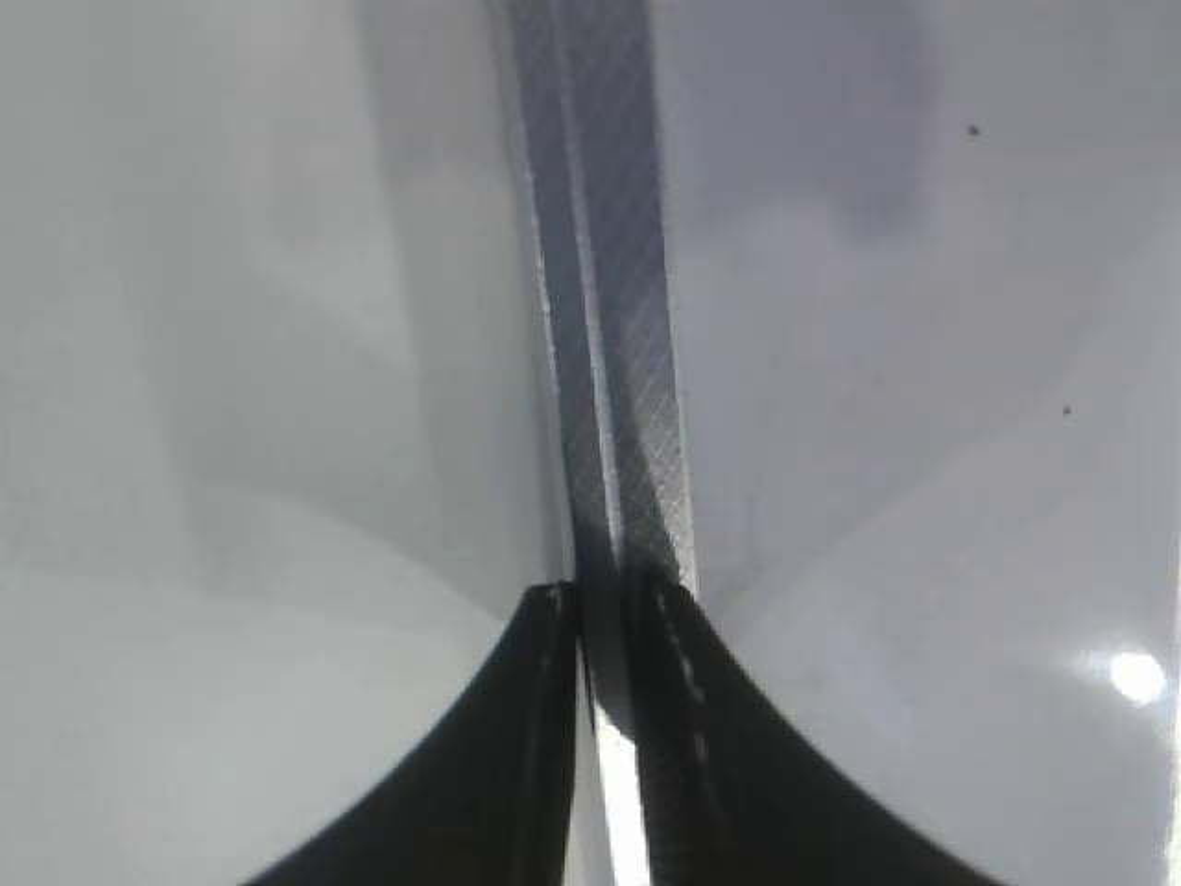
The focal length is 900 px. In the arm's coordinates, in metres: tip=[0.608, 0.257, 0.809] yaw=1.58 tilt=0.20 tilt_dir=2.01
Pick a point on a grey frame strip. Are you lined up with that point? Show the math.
Grey frame strip: at (619, 277)
Going straight down, the gripper lands at: (605, 643)
Gap right in the picture: about 0.001 m
Gap up in the picture: about 0.049 m
Picture right, in the arm's axes = (cos(yaw), sin(yaw)) = (cos(1.58), sin(1.58)) = (-0.009, 1.000)
Picture up, in the arm's axes = (-sin(yaw), cos(yaw)) = (-1.000, -0.009)
Move = gap right * picture right + gap up * picture up = 0.001 * (-0.009, 1.000) + 0.049 * (-1.000, -0.009) = (-0.049, 0.001) m
Target = tip + move = (0.608, 0.257) + (-0.049, 0.001) = (0.559, 0.258) m
Distance to move = sqrt((-0.049)^2 + 0.001^2) = 0.049 m
Lined up (within 0.02 m)? 0.049 >= 0.02, so no
